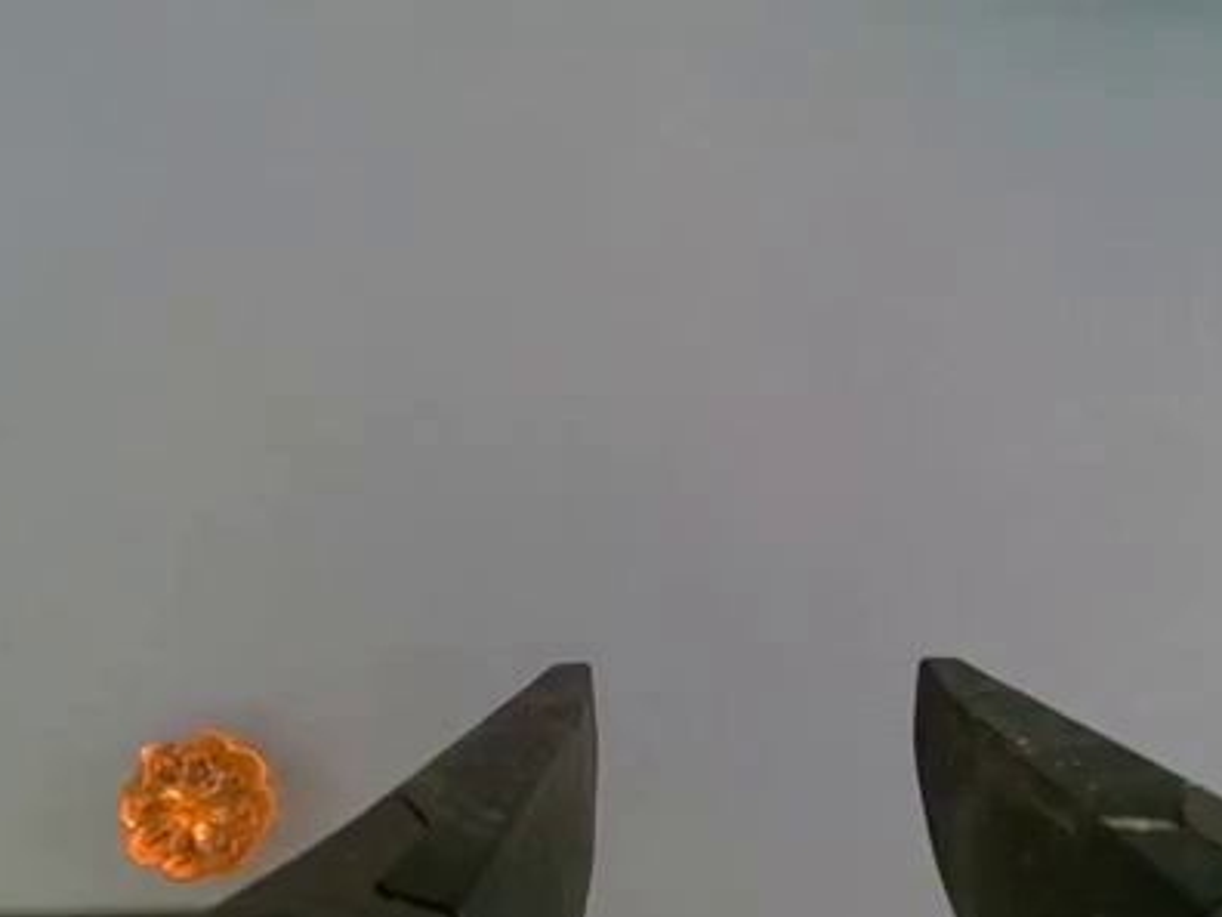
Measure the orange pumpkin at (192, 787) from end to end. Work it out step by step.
True size: about 2.3 cm
Edges: (183, 738), (210, 877)
Size in the image = sqrt((210 - 183)^2 + (877 - 738)^2) = 142 px
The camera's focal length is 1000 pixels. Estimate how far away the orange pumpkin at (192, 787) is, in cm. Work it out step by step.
Depth = focal length * true size / size in the image = 1000 * 2.3 / 142 = 16.2 cm
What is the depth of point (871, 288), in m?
0.180
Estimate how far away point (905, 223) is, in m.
0.180
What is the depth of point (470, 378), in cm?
17.0
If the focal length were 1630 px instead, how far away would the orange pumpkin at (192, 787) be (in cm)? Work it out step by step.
Depth = focal length * true size / size in the image = 1630 * 2.3 / 142 = 26.4 cm
